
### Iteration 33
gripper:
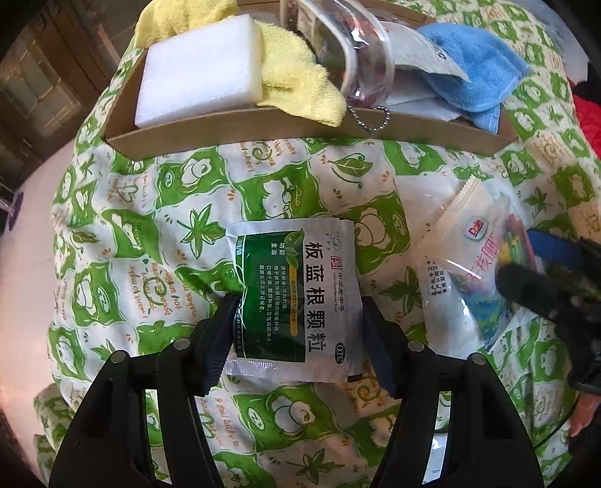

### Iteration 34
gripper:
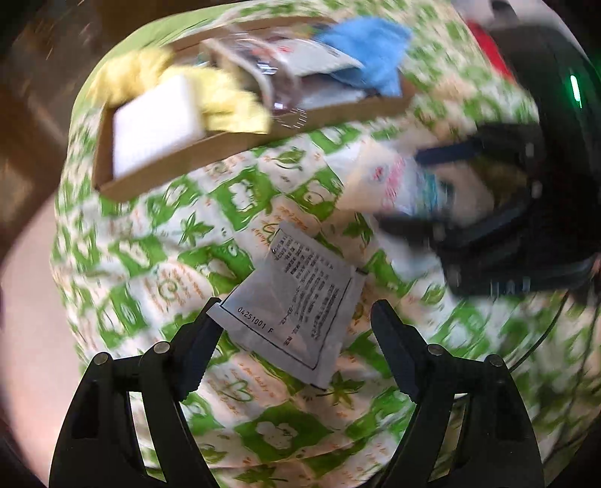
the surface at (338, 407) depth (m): 0.12
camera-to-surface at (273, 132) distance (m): 0.16
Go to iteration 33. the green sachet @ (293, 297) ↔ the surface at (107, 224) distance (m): 0.12
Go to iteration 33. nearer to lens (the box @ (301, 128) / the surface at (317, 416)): surface at (317, 416)
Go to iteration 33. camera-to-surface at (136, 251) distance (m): 0.11
